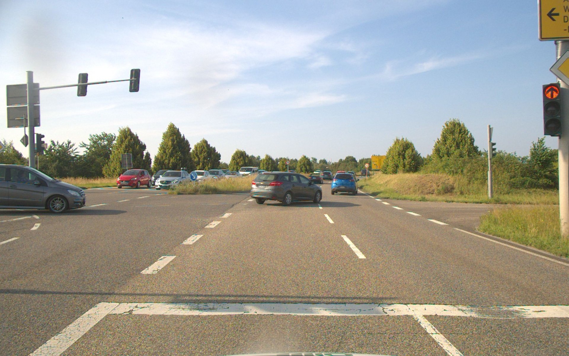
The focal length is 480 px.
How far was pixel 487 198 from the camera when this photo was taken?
26.7 meters

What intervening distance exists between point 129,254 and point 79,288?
2.56m

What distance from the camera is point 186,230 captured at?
488 inches

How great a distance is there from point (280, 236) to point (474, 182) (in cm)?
2400

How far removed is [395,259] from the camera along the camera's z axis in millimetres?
8760

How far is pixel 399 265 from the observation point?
8.08 metres

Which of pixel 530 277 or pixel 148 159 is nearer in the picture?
pixel 530 277

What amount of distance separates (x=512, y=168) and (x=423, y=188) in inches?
234

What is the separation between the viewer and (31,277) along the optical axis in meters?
6.84

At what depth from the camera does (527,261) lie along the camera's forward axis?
8.83m

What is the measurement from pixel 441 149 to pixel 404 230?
36.5 metres

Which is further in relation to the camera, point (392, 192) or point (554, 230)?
point (392, 192)

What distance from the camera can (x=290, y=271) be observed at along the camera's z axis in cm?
752

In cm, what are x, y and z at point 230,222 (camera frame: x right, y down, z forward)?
(-177, 135, 1445)

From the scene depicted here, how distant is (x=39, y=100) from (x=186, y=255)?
1067 inches

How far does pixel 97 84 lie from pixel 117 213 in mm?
15961

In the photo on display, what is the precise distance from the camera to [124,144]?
6832 cm

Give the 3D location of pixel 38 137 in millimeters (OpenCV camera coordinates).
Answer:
(-16184, -2286, 30847)

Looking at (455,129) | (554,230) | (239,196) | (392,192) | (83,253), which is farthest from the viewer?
(455,129)

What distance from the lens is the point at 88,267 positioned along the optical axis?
761 cm

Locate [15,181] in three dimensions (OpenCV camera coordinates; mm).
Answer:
(-9594, 209, 16793)

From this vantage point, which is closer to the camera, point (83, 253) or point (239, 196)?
point (83, 253)

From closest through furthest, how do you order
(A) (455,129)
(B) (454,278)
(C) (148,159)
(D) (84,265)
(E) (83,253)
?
(B) (454,278) → (D) (84,265) → (E) (83,253) → (A) (455,129) → (C) (148,159)
